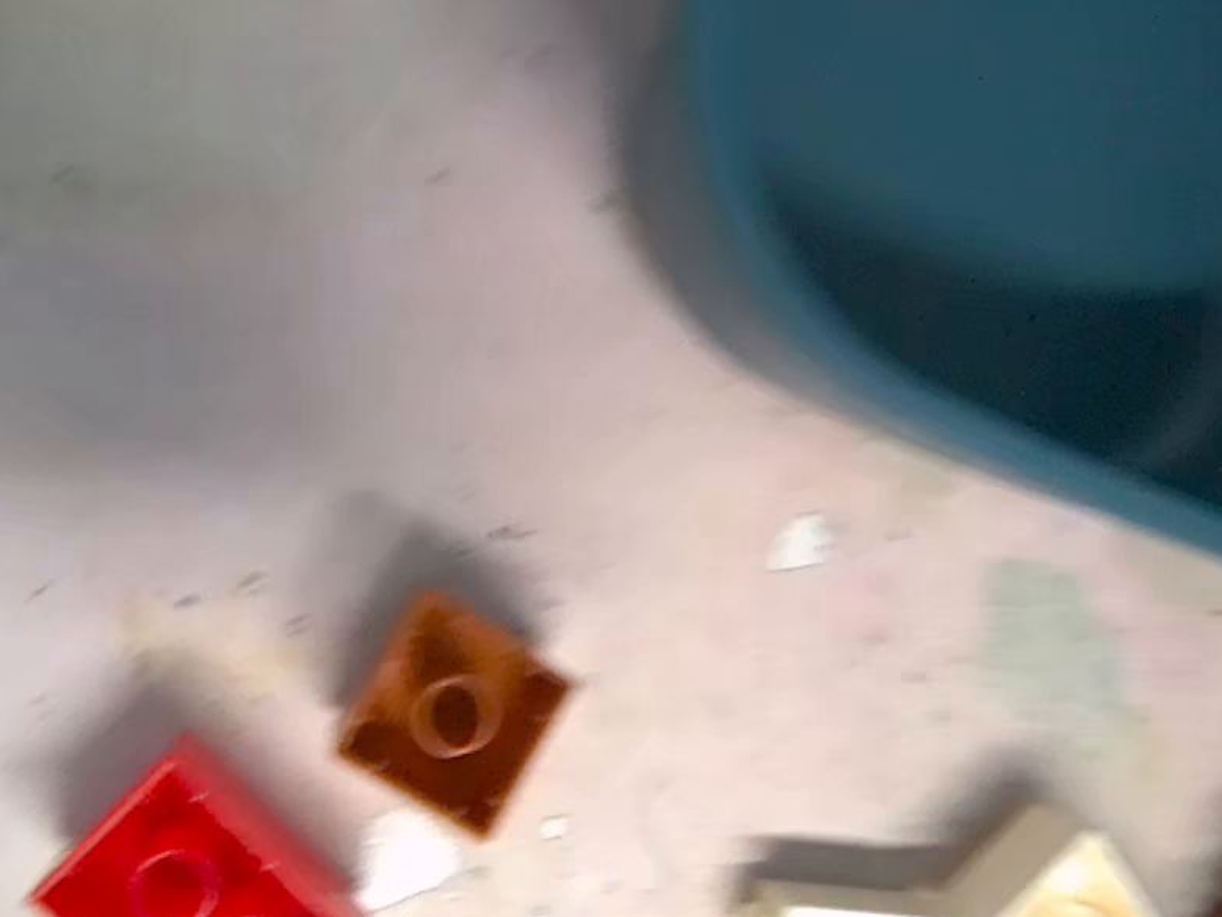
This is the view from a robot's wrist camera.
If the brown lego at (459, 704)'s image x-coordinate (increasing rightward) were mistakenly reported using the red lego at (198, 900)'s, would the value be too large or too small?
Too small.

To drag a cursor across this photo from the brown lego at (459, 704) to the red lego at (198, 900), which way would you move the mouse, left or right?
Left.

